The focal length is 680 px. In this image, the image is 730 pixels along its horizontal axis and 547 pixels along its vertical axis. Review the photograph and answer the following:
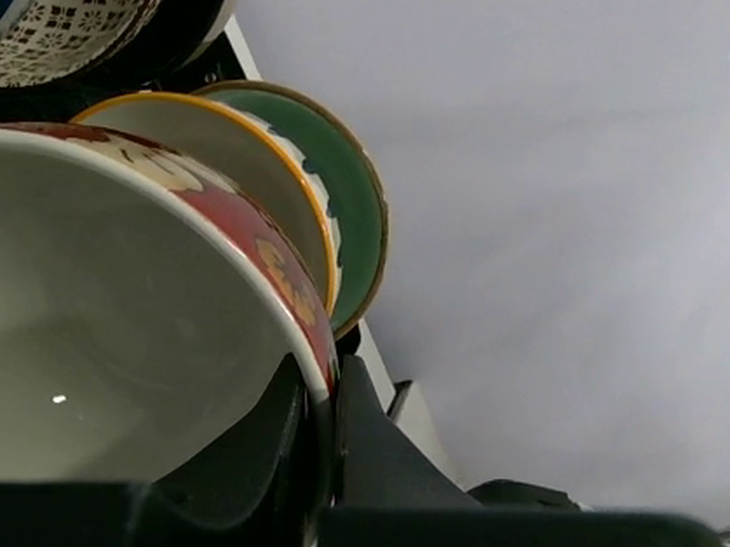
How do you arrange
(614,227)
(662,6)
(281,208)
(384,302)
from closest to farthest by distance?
(281,208), (662,6), (614,227), (384,302)

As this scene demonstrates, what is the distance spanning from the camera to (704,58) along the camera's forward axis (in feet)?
2.070

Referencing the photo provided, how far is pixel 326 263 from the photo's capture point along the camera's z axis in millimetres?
209

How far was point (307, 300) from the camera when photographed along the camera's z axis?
134 mm

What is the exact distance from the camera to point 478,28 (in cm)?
66.4

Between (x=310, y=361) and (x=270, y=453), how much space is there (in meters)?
0.033

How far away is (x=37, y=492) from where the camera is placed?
34mm

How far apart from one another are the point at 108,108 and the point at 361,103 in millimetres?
514

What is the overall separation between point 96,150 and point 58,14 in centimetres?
15.8

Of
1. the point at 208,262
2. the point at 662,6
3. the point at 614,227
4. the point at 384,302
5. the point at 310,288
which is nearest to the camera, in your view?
the point at 310,288

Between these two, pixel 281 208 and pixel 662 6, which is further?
pixel 662 6

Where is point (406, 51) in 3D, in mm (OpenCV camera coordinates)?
(41, -221, 682)

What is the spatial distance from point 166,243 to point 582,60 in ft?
1.918

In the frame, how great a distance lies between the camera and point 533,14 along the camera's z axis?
652 mm

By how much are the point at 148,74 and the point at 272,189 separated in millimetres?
105

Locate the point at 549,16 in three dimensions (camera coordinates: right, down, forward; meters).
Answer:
(0.175, -0.243, 0.649)

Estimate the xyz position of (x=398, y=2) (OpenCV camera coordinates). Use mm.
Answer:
(32, -266, 673)

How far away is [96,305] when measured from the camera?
176 mm

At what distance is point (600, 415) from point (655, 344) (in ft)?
0.321

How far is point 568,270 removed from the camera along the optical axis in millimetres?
703

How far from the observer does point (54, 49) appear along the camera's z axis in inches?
9.44

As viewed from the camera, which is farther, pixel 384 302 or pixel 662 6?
pixel 384 302

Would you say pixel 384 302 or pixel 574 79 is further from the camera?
pixel 384 302
